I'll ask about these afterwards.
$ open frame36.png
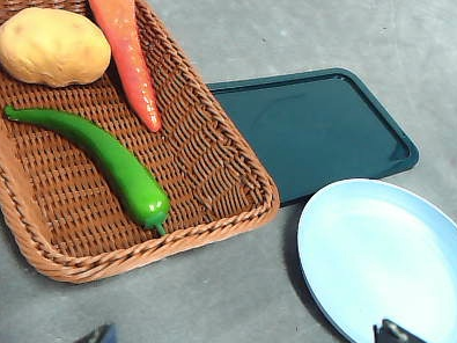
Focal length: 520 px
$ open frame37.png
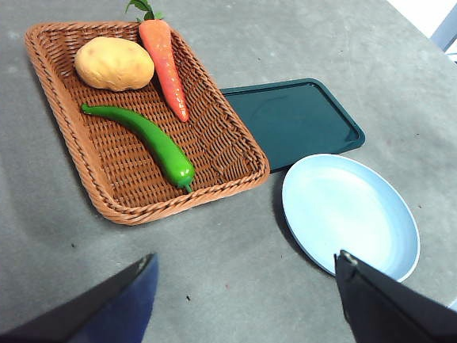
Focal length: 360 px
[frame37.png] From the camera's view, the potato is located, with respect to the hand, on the left.
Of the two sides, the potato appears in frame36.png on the left.
